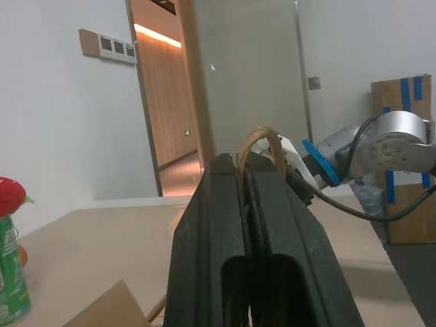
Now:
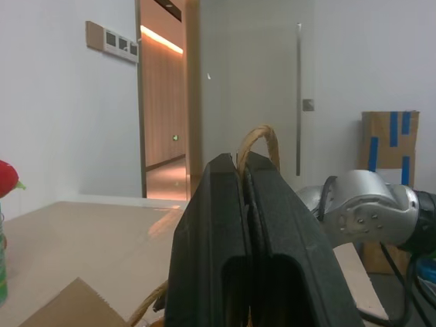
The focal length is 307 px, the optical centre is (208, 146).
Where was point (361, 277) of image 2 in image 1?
[378, 252]
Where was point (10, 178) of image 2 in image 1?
[17, 194]
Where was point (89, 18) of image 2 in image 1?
[82, 27]
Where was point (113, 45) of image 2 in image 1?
[109, 49]
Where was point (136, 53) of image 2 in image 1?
[133, 54]
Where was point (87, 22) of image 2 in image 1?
[80, 30]
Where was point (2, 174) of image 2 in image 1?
[8, 191]
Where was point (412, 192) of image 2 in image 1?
moved
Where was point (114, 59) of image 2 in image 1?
[112, 64]
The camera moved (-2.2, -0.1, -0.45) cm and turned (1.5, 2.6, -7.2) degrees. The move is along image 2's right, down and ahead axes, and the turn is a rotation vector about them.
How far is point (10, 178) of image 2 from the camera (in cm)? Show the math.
In image 1: (17, 194)
Lens distortion: small
Without the rotation = (17, 194) rotated by (-1.5, -2.6, 7.2) degrees = (-9, 178)
Shift in x = -9 − 10 = -19 px
Pixels from centre = -9 − 208 = -217 px
Depth = (focal length × move right − pixels from centre × move ahead) ÷ shift = (307 × (-2.2) − (-217) × (-0.45)) ÷ (-19) = (-675.4 − 97.65) ÷ (-19) = -773.05 ÷ (-19) = 40.7 cm
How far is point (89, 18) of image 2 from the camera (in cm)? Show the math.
In image 1: (82, 27)
Lens distortion: small
Without the rotation = (82, 27) rotated by (-1.5, -2.6, 7.2) degrees = (83, 18)
Shift in x = 83 − 89 = -6 px, too small to triangulate
Depth by eye ≈ 98.5 cm
